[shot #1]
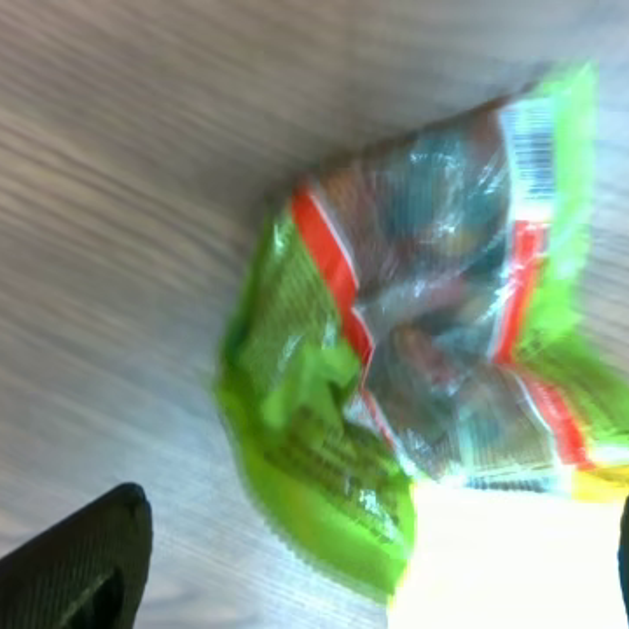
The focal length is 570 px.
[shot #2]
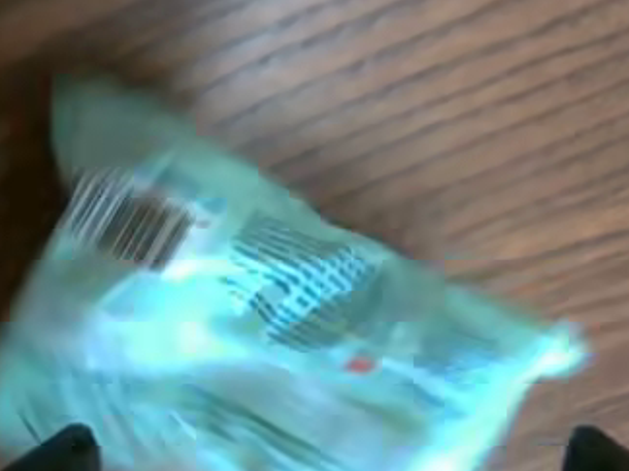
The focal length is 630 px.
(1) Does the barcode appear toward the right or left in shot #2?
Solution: Left.
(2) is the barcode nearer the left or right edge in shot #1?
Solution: Right.
